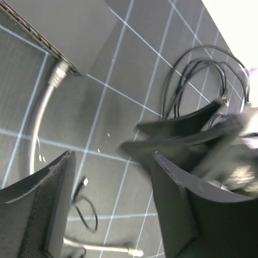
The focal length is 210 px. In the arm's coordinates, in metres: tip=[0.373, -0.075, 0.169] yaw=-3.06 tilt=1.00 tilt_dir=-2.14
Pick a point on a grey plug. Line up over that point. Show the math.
Grey plug: at (58, 72)
Where the gripper would land: (27, 131)
Offset right in the image ≈ 0.035 m
Offset up in the image ≈ 0.072 m
Image right, in the arm's axes = (cos(yaw), sin(yaw)) = (cos(-3.06), sin(-3.06)) = (-0.997, -0.082)
Image up, in the arm's axes = (-sin(yaw), cos(yaw)) = (0.082, -0.997)
Move = offset right * image right + offset up * image up = 0.035 * (-0.997, -0.082) + 0.072 * (0.082, -0.997) = (-0.029, -0.075) m
Target = tip + move = (0.373, -0.075) + (-0.029, -0.075) = (0.344, -0.150) m
Length of the move = sqrt((-0.029)^2 + (-0.075)^2) = 0.080 m
Lined up before the move (within 0.02 m)? 0.080 >= 0.02, so no
